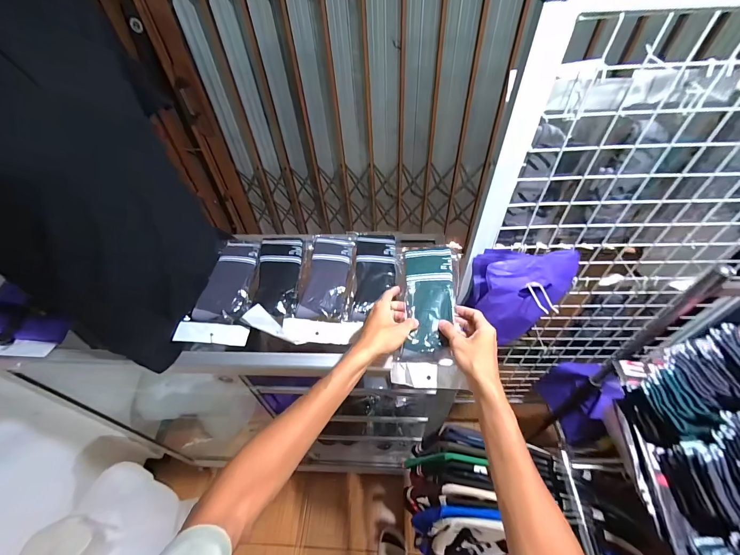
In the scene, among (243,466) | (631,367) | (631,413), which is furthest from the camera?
(631,367)

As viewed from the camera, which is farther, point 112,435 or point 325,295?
point 112,435

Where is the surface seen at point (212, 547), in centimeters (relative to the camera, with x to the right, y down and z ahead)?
(-14.2, 24.3, 28.4)

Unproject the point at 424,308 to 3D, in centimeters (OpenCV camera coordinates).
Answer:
(9.7, 5.5, 57.0)

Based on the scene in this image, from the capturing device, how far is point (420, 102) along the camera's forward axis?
156.3cm

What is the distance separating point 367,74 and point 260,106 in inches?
22.22

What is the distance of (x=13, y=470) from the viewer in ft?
2.969

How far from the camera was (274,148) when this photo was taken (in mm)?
1755

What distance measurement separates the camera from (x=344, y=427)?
122.9cm

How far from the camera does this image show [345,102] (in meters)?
1.531

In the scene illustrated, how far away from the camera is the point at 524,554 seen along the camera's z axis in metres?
0.352

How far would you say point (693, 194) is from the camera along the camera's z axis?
533mm

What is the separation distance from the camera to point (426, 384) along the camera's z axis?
54.5 cm

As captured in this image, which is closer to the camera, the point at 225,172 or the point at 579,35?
the point at 579,35

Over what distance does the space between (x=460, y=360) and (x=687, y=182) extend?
0.497 metres

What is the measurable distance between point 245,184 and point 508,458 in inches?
75.74

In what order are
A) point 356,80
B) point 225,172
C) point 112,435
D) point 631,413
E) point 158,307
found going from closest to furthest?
point 631,413 → point 158,307 → point 112,435 → point 356,80 → point 225,172

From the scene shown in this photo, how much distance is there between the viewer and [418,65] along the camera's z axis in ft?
4.682

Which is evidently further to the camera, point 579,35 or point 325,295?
point 325,295

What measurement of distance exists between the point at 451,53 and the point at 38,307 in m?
1.650

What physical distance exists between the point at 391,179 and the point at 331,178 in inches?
13.96

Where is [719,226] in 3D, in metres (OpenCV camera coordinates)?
(0.637, -0.094, 0.578)

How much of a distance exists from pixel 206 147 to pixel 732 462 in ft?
6.650
